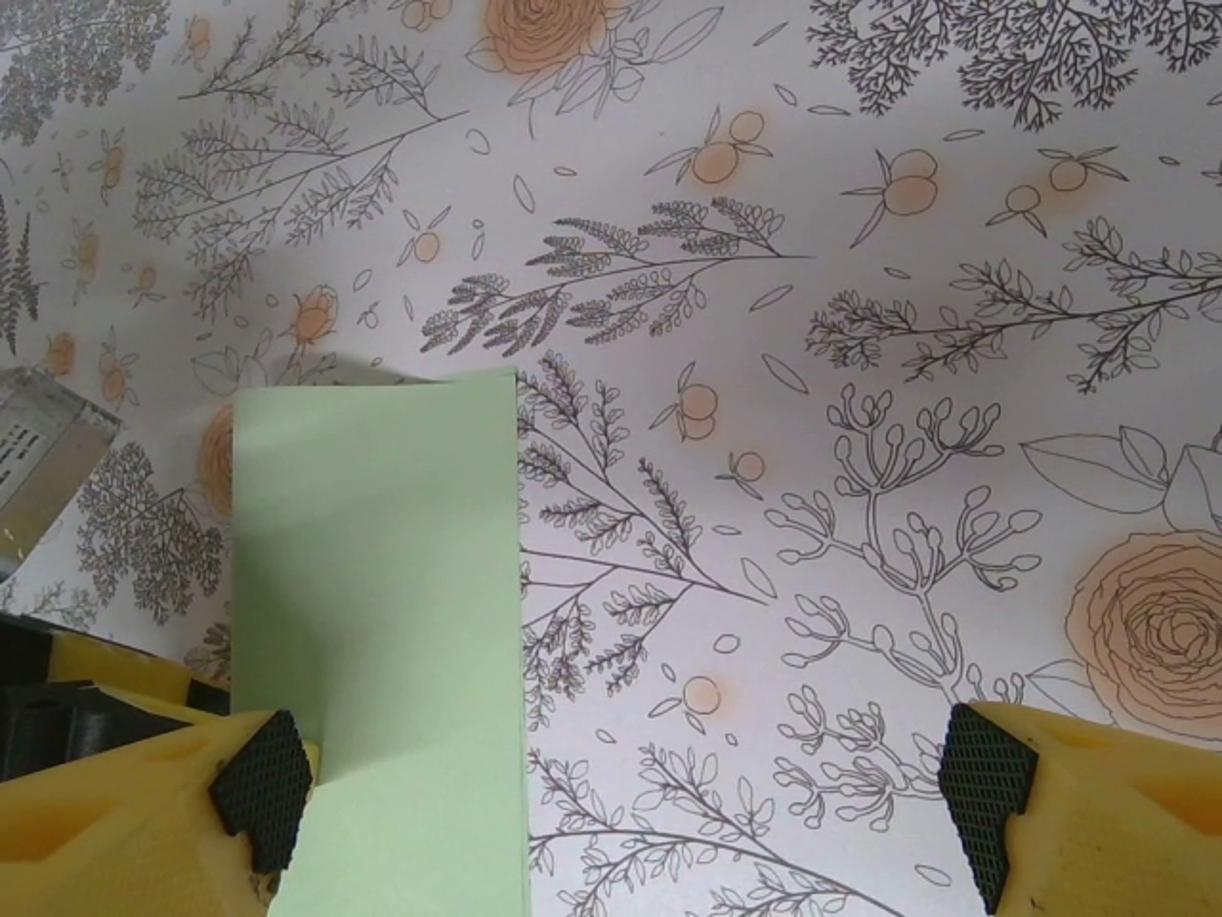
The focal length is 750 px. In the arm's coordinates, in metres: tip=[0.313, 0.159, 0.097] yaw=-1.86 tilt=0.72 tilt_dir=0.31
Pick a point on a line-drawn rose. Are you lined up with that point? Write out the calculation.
Line-drawn rose: at (1142, 625)
Where the gripper would land if it went straight down: (785, 659)
Offset right in the image ~ 0.068 m
Offset up in the image ~ 0.009 m
Image right, in the arm's axes = (cos(yaw), sin(yaw)) = (cos(-1.86), sin(-1.86)) = (-0.285, -0.958)
Image up, in the arm's axes = (-sin(yaw), cos(yaw)) = (0.958, -0.285)
Move = offset right * image right + offset up * image up = 0.068 * (-0.285, -0.958) + 0.009 * (0.958, -0.285) = (-0.011, -0.068) m
Target = tip + move = (0.313, 0.159) + (-0.011, -0.068) = (0.302, 0.091) m
Length of the move = sqrt((-0.011)**2 + (-0.068)**2) = 0.069 m
Lined up (within 0.02 m)? 0.069 >= 0.02, so no
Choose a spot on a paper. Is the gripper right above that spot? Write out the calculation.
Paper: at (375, 495)
Where the gripper would land if it went straight down: (785, 659)
Offset right in the image ~ -0.117 m
Offset up in the image ~ 0.042 m
Image right, in the arm's axes = (cos(yaw), sin(yaw)) = (cos(-1.86), sin(-1.86)) = (-0.285, -0.958)
Image up, in the arm's axes = (-sin(yaw), cos(yaw)) = (0.958, -0.285)
Move = offset right * image right + offset up * image up = -0.117 * (-0.285, -0.958) + 0.042 * (0.958, -0.285) = (0.074, 0.100) m
Target = tip + move = (0.313, 0.159) + (0.074, 0.100) = (0.387, 0.259) m
Length of the move = sqrt(0.074**2 + 0.100**2) = 0.124 m
Lined up (within 0.02 m)? 0.124 >= 0.02, so no
